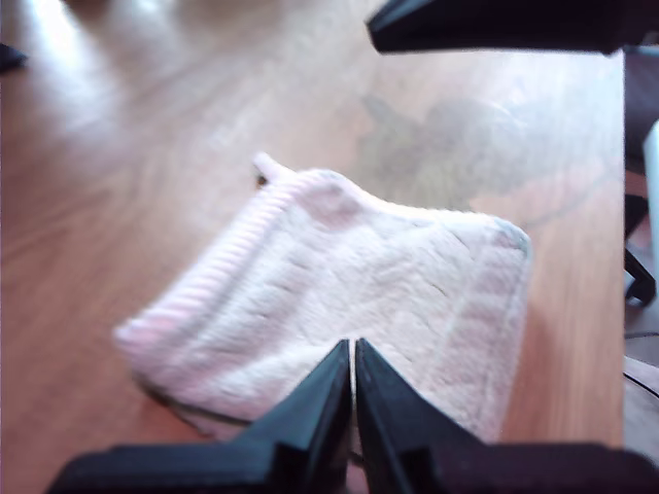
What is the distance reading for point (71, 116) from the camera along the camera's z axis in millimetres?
311

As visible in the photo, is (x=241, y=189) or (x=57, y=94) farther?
(x=57, y=94)

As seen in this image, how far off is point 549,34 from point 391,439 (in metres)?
0.159

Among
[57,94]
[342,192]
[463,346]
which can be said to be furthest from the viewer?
[57,94]

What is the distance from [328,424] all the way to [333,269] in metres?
0.124

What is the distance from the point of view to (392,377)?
0.345 ft

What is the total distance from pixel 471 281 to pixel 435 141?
0.538ft

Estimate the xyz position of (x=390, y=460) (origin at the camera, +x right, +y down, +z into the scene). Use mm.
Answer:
(9, 36, 81)

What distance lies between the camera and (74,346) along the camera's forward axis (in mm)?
197

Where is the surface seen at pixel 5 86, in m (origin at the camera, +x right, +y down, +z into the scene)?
(-0.234, -0.117, 0.328)

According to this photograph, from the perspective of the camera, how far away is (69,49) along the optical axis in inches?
14.69

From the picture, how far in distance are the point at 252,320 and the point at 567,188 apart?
0.775 ft

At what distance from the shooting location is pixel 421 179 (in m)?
0.301

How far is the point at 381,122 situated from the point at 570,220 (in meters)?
0.146

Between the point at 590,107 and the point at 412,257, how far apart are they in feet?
0.919

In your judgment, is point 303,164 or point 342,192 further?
point 303,164

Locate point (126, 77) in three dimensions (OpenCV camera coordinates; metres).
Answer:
(-0.159, -0.132, 0.353)

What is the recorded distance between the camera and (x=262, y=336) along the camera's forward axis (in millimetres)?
178

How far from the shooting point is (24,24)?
0.398 m

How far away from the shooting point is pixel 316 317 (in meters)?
0.193

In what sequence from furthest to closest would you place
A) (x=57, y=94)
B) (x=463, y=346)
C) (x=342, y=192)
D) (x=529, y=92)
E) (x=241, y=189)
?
(x=529, y=92)
(x=57, y=94)
(x=241, y=189)
(x=342, y=192)
(x=463, y=346)

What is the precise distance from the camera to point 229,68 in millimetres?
378

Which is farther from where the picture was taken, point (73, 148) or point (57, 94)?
point (57, 94)
